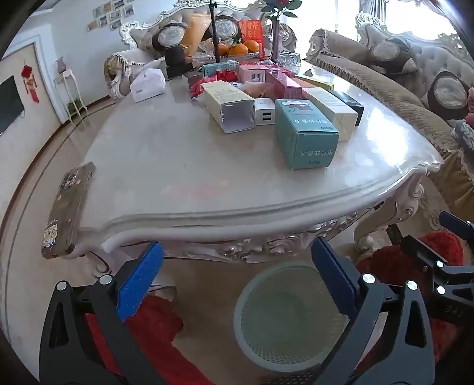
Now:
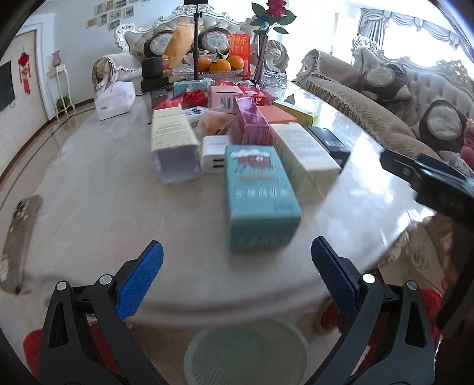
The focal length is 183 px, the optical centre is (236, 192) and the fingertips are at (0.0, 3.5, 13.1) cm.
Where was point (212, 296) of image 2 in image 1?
[285, 197]
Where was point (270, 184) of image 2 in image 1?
[314, 117]
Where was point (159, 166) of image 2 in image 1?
[222, 118]
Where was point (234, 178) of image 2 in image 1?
[290, 114]
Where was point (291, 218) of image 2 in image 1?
[334, 132]
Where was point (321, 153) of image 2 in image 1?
[342, 104]
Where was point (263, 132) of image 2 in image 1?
[298, 92]
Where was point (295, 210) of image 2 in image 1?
[334, 130]
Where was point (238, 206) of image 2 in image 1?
[298, 127]
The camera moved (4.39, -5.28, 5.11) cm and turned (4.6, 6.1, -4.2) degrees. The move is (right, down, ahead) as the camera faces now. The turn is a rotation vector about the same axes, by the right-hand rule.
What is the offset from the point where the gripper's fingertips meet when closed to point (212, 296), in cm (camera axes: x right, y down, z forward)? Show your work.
Same point in image 1: (285, 197)
Lens distortion: too large to triangulate
Depth ≈ 11.6 cm
Right of the camera ≈ -1.8 cm
Down from the camera ≈ 7.5 cm
From the fingertips = (right, down, depth) - fingertips = (-1.8, 7.5, 11.6) - (0.0, 3.5, 13.1) = (-1.8, 4.0, -1.5) cm
Is that point where the fingertips would close? no
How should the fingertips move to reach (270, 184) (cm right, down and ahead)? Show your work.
Same point in image 1: (314, 117)
Lens distortion: too large to triangulate
Depth ≈ 13.0 cm
Right of the camera = (x - centre x) × depth / focal length = (270 - 236) × 13.0 / 183 = 2.4 cm
Down from the camera = (y - centre y) × depth / focal length = (184 - 192) × 13.0 / 183 = -0.6 cm
From the fingertips = (right, down, depth) - fingertips = (2.4, -0.6, 13.0) - (0.0, 3.5, 13.1) = (2.4, -4.1, -0.1) cm
Is that point where the fingertips would close? no
